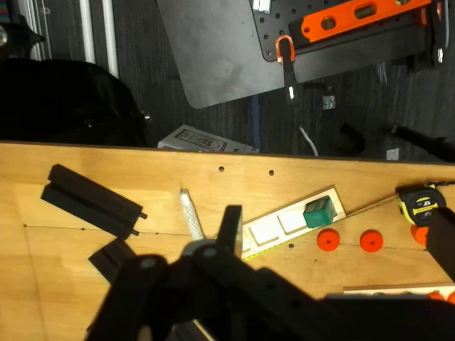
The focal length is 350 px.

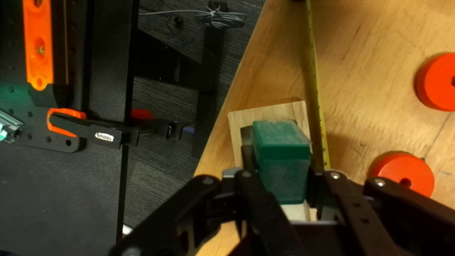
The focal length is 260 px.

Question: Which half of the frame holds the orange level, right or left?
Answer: Left.

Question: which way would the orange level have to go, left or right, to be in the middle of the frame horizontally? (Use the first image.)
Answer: Left.

